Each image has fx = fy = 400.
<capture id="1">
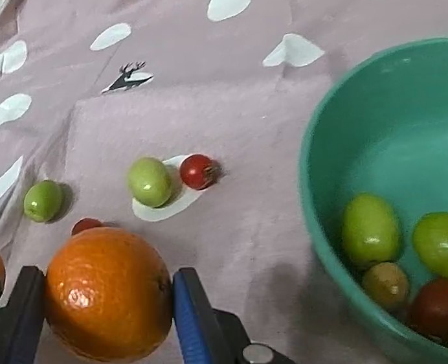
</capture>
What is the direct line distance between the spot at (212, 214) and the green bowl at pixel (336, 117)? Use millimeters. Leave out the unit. 112
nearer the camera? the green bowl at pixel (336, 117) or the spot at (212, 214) green bowl at pixel (336, 117)
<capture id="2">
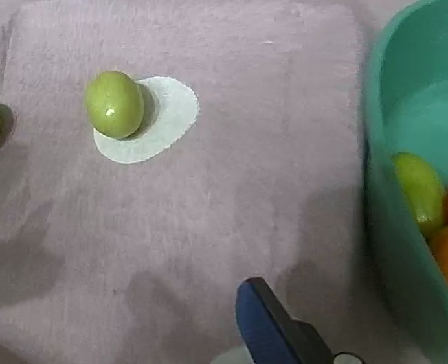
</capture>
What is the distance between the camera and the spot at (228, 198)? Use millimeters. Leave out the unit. 199
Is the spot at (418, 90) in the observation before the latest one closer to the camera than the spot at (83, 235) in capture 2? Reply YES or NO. NO
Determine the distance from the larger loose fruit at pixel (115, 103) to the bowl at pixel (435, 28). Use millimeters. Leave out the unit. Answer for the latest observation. 188
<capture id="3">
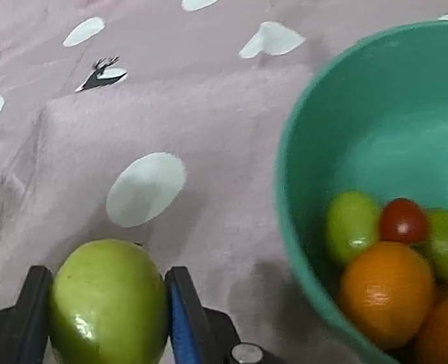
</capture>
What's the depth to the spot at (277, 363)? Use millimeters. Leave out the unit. 79
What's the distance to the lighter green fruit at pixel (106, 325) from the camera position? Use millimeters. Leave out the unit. 91
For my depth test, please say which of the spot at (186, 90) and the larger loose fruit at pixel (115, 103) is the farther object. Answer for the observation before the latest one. spot at (186, 90)
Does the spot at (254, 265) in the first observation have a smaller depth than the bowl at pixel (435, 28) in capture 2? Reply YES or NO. NO
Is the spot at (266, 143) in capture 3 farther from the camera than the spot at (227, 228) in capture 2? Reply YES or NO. YES
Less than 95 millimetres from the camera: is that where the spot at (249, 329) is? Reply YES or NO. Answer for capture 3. NO
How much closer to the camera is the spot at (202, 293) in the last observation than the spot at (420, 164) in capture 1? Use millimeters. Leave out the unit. 35
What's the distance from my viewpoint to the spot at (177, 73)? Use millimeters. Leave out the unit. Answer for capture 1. 441
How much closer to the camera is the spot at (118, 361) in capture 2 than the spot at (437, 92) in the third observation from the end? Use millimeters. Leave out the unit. 81
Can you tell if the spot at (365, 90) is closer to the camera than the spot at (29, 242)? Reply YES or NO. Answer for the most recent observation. YES
